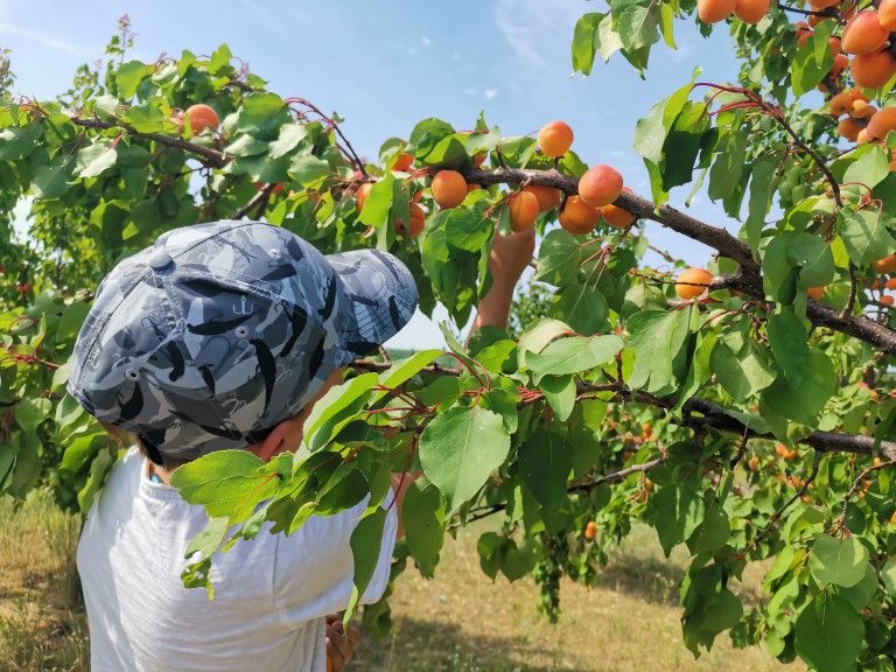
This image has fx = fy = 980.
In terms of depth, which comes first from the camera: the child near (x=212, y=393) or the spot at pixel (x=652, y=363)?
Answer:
the spot at pixel (x=652, y=363)
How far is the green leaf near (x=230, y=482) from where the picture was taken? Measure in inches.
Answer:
~20.6 inches
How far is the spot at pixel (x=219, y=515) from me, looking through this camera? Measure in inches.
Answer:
~20.6 inches
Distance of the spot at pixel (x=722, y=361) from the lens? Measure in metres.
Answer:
~0.600 metres
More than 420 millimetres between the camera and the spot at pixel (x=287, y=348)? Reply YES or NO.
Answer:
YES
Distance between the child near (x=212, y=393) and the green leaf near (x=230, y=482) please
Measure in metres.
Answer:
~0.171 metres
